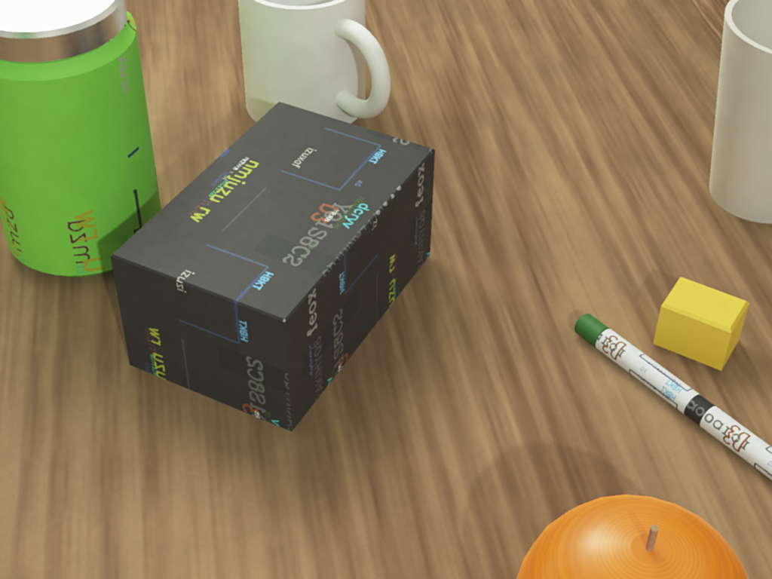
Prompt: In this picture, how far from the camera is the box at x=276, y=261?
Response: 495 mm

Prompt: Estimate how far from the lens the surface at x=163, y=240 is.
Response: 505 mm

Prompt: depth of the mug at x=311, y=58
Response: 643 mm

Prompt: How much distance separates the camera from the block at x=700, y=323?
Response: 530 mm

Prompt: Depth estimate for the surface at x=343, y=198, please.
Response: 527 mm

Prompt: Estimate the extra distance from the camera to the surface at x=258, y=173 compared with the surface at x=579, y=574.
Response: 161 mm

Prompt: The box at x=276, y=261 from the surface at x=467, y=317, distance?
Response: 111 mm

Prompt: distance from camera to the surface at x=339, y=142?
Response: 559 mm

